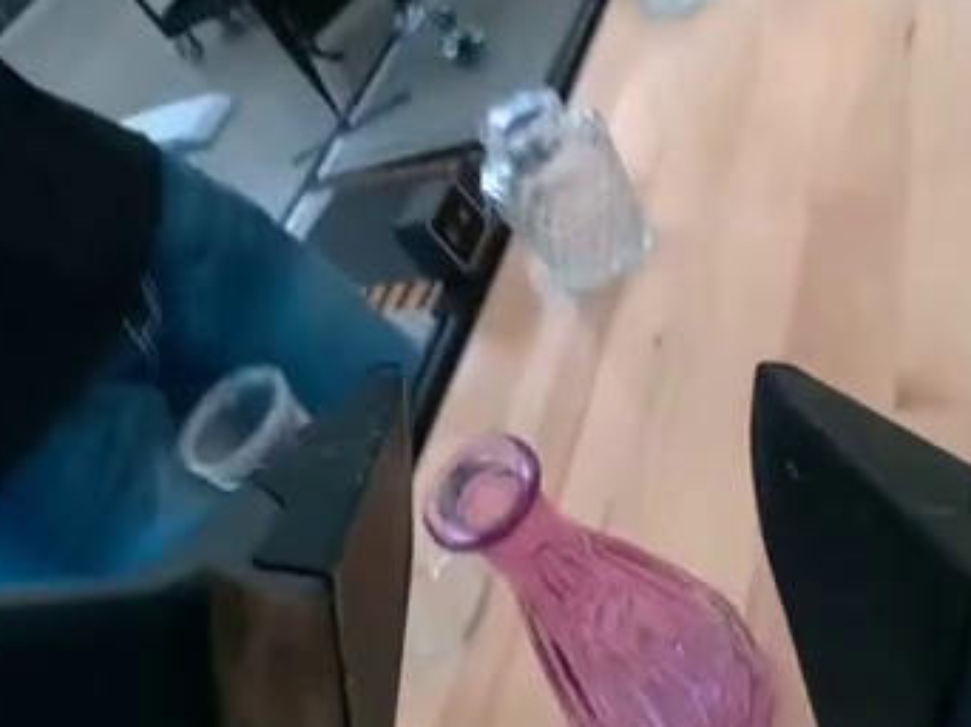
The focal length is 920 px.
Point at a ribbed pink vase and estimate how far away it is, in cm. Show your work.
Position in the image: (645, 643)
Edge pixels: (551, 685), (651, 557)
Size in pixels = √((651 - 551)² + (685 - 557)²) = 162 px
Real size ≈ 4.7 cm
Depth = focal length · real size / size in pixels = 920 · 4.7 / 162 = 26.7 cm
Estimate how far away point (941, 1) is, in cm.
50.6
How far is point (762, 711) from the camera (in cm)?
29.5
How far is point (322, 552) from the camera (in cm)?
7.1
